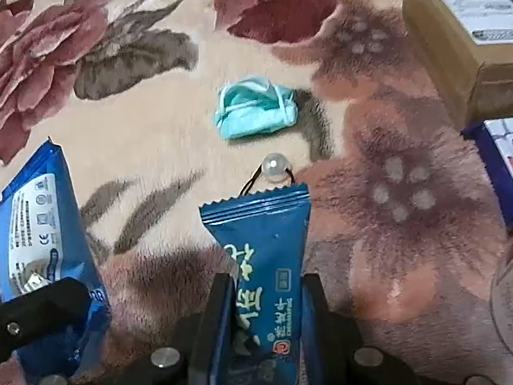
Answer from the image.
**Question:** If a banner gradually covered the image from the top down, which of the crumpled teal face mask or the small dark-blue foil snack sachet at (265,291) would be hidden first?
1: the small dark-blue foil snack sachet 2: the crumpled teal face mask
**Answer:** 2: the crumpled teal face mask

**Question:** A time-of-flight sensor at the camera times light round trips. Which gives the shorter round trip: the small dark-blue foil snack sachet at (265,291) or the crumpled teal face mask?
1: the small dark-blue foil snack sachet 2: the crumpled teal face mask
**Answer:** 1: the small dark-blue foil snack sachet

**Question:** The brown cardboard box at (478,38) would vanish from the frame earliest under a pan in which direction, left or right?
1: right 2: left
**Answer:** 2: left

